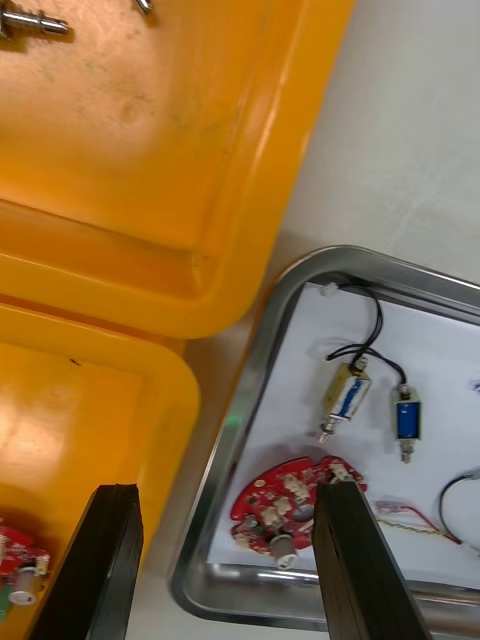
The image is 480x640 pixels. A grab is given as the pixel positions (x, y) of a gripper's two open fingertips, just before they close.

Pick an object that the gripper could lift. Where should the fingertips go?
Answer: [[313, 384], [369, 398]]

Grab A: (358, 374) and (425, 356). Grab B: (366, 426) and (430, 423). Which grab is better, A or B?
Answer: B

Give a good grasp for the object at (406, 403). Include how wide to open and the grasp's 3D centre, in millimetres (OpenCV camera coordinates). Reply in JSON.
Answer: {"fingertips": [[371, 426], [426, 418]], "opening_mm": 37, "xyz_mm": [108, 72, 250]}

